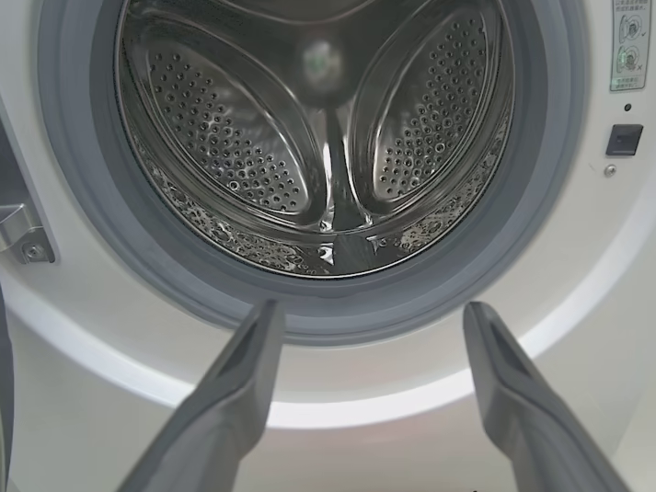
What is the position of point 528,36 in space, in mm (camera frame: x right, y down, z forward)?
(116, -122, 247)

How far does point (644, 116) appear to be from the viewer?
0.853 ft

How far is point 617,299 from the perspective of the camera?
313 millimetres

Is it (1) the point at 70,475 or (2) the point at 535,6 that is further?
(1) the point at 70,475

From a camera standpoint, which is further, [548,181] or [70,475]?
[70,475]

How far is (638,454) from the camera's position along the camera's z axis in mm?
559

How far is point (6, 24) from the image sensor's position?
0.24m

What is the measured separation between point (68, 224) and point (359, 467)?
0.30m

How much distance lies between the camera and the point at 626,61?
0.798 ft

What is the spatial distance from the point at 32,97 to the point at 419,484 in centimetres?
42.8

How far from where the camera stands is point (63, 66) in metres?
0.25

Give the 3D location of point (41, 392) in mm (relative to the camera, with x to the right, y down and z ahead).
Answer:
(-203, 105, 344)

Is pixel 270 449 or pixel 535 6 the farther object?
pixel 270 449

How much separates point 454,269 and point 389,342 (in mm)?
80

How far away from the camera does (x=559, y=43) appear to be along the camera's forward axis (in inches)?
9.28

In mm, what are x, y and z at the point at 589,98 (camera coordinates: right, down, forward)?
(160, -90, 257)

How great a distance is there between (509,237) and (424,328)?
3.87 inches

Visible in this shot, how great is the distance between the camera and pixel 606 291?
0.31 meters

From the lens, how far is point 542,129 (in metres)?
0.27

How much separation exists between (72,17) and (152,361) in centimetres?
23.4

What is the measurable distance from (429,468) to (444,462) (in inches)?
0.62
